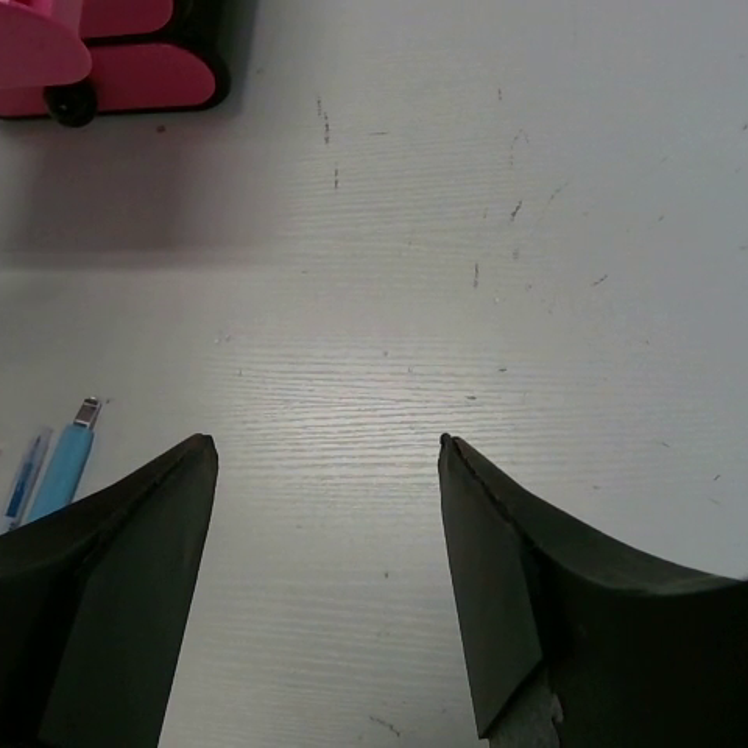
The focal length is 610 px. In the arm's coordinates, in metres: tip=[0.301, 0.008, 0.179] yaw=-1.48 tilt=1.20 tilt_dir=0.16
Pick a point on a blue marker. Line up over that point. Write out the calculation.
Blue marker: at (25, 482)
Where the gripper would land: (398, 516)
Offset right in the image ≈ -0.210 m
Offset up in the image ≈ 0.018 m
Image right, in the arm's axes = (cos(yaw), sin(yaw)) = (cos(-1.48), sin(-1.48)) = (0.091, -0.996)
Image up, in the arm's axes = (-sin(yaw), cos(yaw)) = (0.996, 0.091)
Move = offset right × image right + offset up × image up = -0.210 × (0.091, -0.996) + 0.018 × (0.996, 0.091) = (-0.001, 0.211) m
New position = tip + move = (0.301, 0.008) + (-0.001, 0.211) = (0.300, 0.219) m
Distance to move = √((-0.001)² + 0.211²) = 0.211 m
Lined up before moving (within 0.02 m)? 0.211 ≥ 0.02, so no
